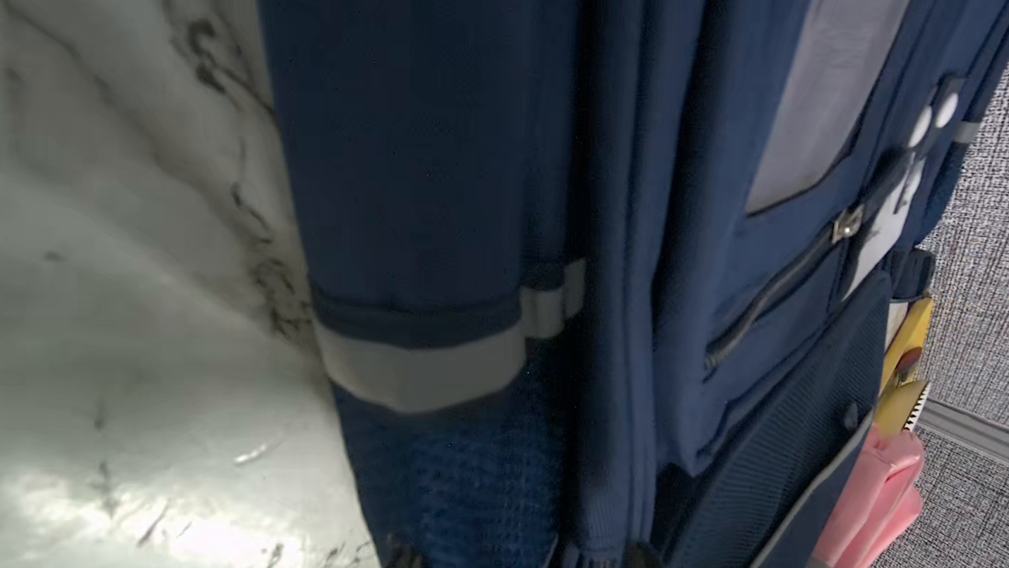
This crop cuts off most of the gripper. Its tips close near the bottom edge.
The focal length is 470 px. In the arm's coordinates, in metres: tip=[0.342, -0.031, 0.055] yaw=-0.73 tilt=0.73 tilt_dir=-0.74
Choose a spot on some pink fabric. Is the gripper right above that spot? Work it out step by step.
Pink fabric: pixel (879, 504)
Going straight down, the gripper lands at: (508, 558)
Gap right in the image ≈ 0.338 m
Gap up in the image ≈ -0.214 m (as if seen from straight overhead; perspective puts the point's pixel above the landing spot)
Image right, in the arm's axes = (cos(yaw), sin(yaw)) = (cos(-0.73), sin(-0.73)) = (0.745, -0.667)
Image up, in the arm's axes = (-sin(yaw), cos(yaw)) = (0.667, 0.745)
Move = gap right × image right + gap up × image up = 0.338 × (0.745, -0.667) + (-0.214) × (0.667, 0.745) = (0.109, -0.385) m
New position = tip + move = (0.342, -0.031) + (0.109, -0.385) = (0.451, -0.416) m
Length of the move = √(0.109² + (-0.385)²) = 0.400 m
Lined up (within 0.02 m)? 0.400 ≥ 0.02, so no
